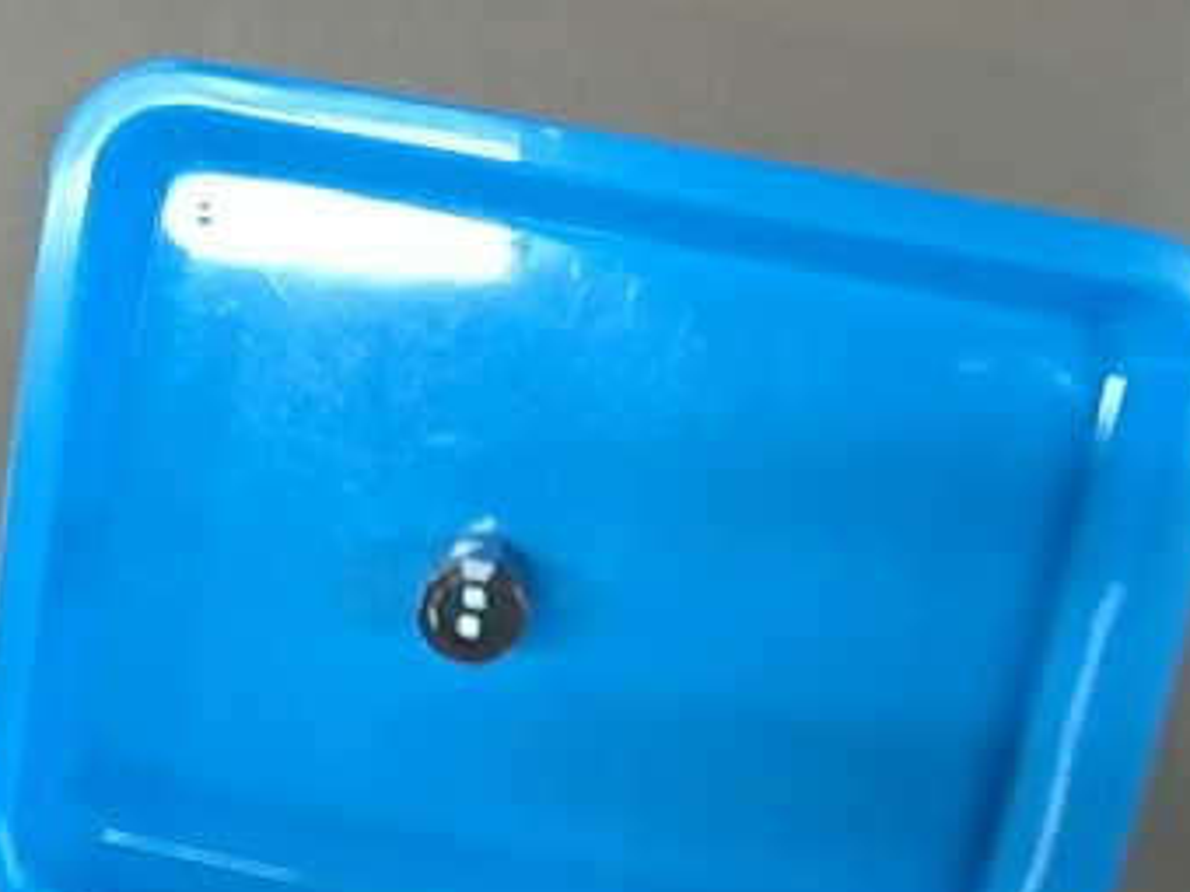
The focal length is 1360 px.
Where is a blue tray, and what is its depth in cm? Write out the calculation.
Location: (848, 470)
Edge pixels: (10, 489), (1163, 701)
Span in the image = √((1163 − 10)² + (701 − 489)²) = 1172 px
Real span ≈ 33.2 cm
Distance from the camera = focal length × real span / span in the image = 1360 × 33.2 / 1172 = 38.5 cm
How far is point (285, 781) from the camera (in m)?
0.433
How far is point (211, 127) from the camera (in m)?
0.381
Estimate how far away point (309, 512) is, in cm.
41.8
